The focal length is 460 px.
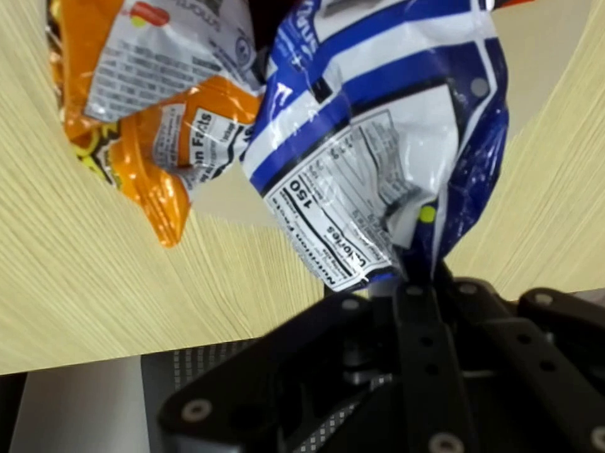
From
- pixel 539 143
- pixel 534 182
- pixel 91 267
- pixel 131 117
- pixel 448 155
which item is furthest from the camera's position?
pixel 91 267

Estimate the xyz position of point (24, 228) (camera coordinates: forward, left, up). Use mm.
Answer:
(374, 217, -2)

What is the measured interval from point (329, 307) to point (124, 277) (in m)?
0.373

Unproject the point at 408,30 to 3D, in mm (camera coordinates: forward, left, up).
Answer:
(118, -28, 51)

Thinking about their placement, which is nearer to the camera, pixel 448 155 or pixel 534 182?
pixel 448 155

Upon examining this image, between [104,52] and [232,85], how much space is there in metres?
0.040

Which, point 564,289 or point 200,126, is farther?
point 564,289

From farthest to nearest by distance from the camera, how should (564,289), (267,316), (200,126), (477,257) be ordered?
(564,289) → (267,316) → (477,257) → (200,126)

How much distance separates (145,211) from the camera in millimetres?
165

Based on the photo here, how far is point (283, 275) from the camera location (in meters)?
0.481

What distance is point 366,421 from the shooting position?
0.272 ft

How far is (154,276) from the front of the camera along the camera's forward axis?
0.454 metres

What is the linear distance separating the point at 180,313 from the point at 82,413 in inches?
49.86

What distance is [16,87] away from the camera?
27.1 cm

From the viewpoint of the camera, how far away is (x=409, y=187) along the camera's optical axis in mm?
127

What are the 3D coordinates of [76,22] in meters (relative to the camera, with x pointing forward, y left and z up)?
(0.133, 0.063, 0.057)

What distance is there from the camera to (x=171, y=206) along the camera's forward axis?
0.166 m

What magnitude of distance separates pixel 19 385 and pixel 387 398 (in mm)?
1782

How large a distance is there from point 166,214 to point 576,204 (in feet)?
1.352

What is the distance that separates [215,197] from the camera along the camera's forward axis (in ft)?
0.763

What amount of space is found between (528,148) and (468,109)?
27.8cm

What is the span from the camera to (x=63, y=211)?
1.185ft

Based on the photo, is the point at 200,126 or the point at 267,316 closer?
the point at 200,126
